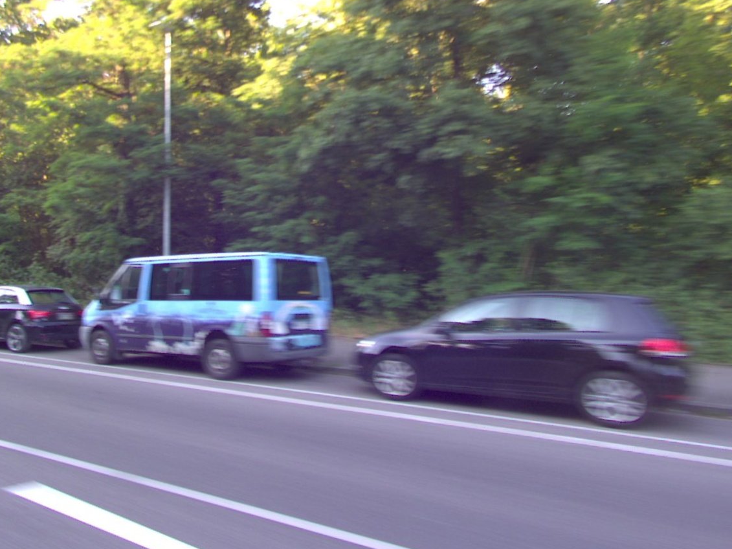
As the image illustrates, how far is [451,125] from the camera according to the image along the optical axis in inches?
589

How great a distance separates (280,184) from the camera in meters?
16.5

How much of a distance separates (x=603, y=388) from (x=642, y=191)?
8840mm

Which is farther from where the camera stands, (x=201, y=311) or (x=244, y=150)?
(x=244, y=150)

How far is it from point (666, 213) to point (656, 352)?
35.5 feet

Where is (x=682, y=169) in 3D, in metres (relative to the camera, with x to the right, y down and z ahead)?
(6.27, -2.08, 14.31)

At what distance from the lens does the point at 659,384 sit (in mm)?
7634

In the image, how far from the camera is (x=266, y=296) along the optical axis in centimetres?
960

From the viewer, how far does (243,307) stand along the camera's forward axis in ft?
31.9

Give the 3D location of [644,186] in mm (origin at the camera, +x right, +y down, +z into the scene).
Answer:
(5404, -1715, 13917)

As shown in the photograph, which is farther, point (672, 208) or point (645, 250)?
point (672, 208)

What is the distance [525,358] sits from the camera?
8015 mm

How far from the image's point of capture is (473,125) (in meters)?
14.3

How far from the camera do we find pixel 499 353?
8.13 metres

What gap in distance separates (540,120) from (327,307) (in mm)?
6037

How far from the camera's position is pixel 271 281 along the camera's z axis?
972 centimetres

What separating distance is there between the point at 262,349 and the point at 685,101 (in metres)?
11.3

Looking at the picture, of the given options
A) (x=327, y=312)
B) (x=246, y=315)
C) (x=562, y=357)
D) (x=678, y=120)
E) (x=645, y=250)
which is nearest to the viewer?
(x=562, y=357)

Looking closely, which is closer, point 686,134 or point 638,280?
point 638,280

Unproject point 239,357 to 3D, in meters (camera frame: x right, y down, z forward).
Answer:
(-1.93, 1.23, 9.73)

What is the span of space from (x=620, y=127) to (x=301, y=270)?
7.38m

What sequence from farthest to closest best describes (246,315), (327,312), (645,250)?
(645,250) > (327,312) > (246,315)

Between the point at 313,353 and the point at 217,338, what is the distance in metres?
1.58
